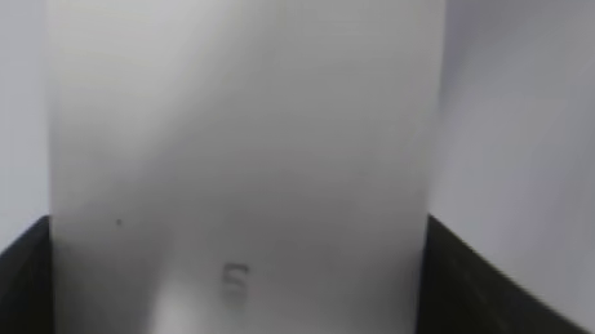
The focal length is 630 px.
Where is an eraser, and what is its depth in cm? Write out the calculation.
Location: (243, 160)
Edge pixels: (50, 180), (427, 180)
Size in the image = 427 − 50 = 377 px
Actual size ≈ 6.1 cm
Distance = focal length × actual size / size in the image = 630 × 6.1 / 377 = 10.2 cm
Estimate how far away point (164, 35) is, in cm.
9.8
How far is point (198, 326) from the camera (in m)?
0.10
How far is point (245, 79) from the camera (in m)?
0.10
